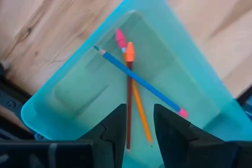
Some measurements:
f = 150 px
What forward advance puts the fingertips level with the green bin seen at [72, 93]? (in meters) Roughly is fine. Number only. 0.11
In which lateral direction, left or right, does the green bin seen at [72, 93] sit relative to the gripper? left
